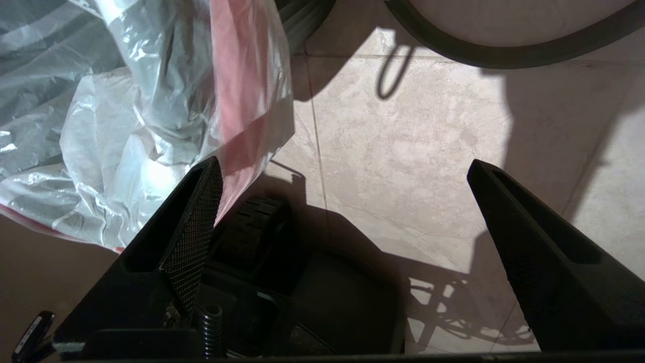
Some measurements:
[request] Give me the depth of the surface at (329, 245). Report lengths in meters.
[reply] 0.59 meters
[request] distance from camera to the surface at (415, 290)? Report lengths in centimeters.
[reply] 58 centimeters
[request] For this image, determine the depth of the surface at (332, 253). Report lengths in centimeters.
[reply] 55 centimeters
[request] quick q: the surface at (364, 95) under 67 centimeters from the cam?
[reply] yep
